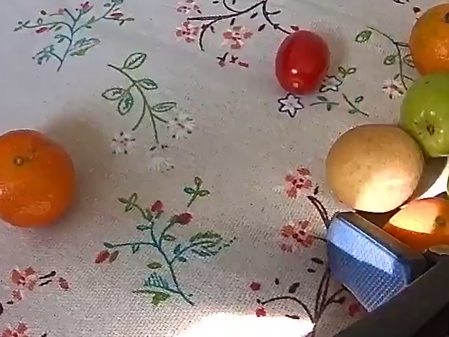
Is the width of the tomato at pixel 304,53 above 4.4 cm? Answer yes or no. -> no
